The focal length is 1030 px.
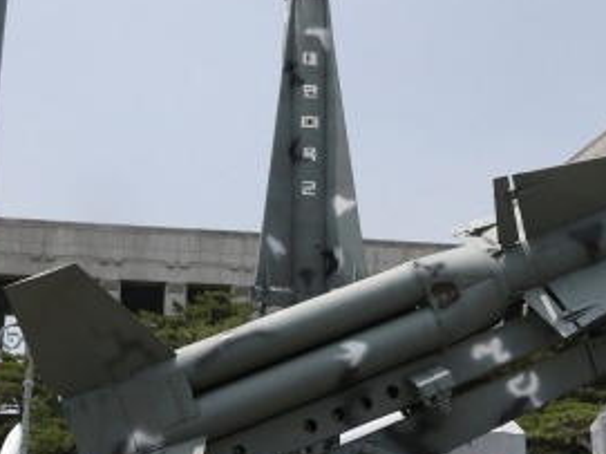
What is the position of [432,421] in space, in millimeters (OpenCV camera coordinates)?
(1157, 1735, 9070)

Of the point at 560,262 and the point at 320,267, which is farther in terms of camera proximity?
the point at 320,267

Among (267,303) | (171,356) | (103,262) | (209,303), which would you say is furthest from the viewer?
(103,262)

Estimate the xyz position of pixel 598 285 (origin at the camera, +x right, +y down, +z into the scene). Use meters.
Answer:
(2.58, 0.51, 8.81)

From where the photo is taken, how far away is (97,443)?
817 cm

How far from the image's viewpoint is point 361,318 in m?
8.67

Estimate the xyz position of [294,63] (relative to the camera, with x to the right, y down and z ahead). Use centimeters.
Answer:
(-10, -194, 1223)

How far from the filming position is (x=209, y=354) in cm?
849

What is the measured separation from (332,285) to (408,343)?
284 cm

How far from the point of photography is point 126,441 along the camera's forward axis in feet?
26.9

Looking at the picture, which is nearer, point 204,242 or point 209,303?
point 209,303

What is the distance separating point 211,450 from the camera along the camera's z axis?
845 cm

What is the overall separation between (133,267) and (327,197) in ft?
80.0

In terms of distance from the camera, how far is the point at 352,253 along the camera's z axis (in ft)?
38.0

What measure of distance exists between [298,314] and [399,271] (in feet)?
3.15

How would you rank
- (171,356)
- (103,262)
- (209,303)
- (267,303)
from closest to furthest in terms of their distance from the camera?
(171,356), (267,303), (209,303), (103,262)

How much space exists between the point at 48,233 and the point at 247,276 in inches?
268

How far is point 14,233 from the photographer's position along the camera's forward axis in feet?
115

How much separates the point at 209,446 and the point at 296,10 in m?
5.98

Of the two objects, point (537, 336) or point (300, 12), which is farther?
point (300, 12)

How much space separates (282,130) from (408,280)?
385 cm

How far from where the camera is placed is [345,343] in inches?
337

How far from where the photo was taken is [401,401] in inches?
345
